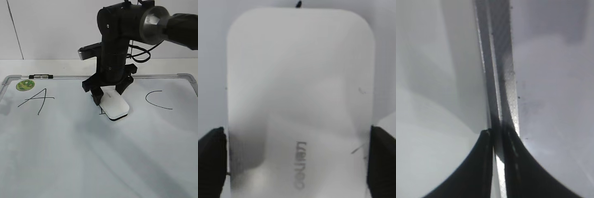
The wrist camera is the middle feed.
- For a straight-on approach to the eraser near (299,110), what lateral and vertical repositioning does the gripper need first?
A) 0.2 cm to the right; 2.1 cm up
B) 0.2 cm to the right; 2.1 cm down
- A
